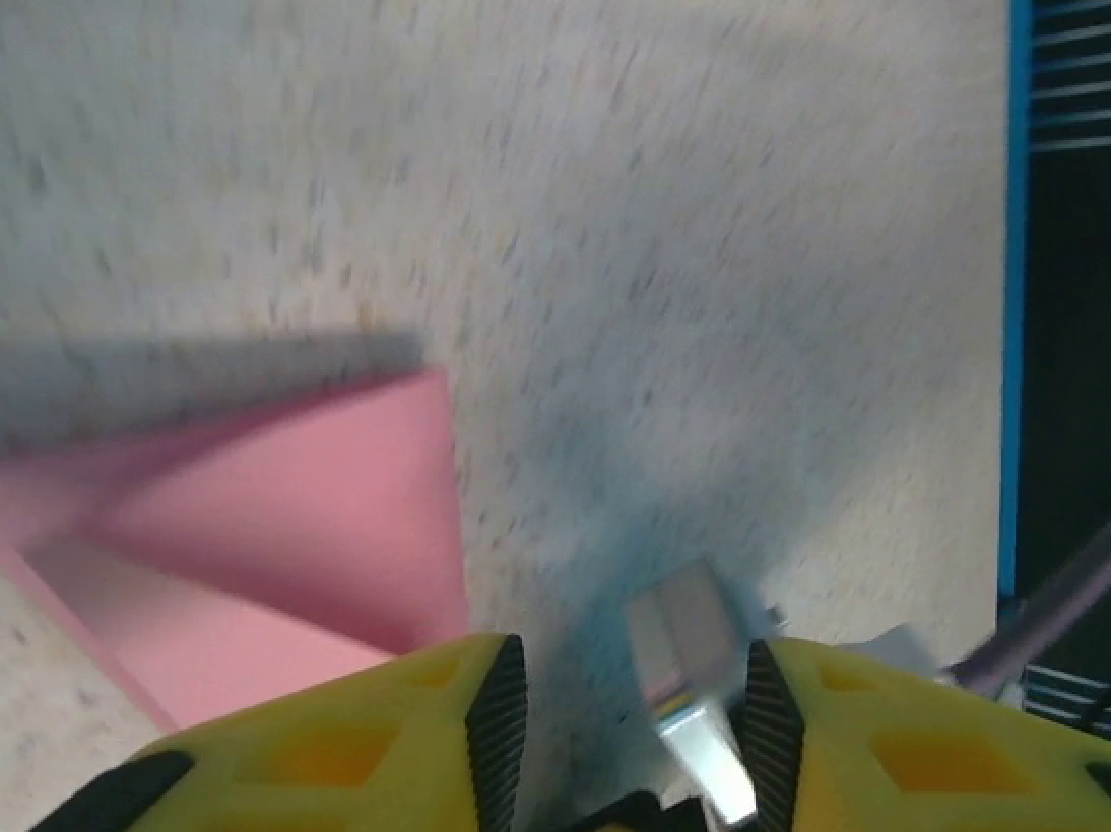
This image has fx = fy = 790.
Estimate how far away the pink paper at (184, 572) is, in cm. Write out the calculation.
Real span ≈ 8.1 cm
Edge pixels: (35, 602), (457, 519)
Span in pixels = sqrt((457 - 35)^2 + (602 - 519)^2) = 430 px
Distance = focal length * real span / span in pixels = 790 * 8.1 / 430 = 14.9 cm
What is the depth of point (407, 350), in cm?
17.0
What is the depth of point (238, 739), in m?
0.065
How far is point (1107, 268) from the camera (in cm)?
55.9
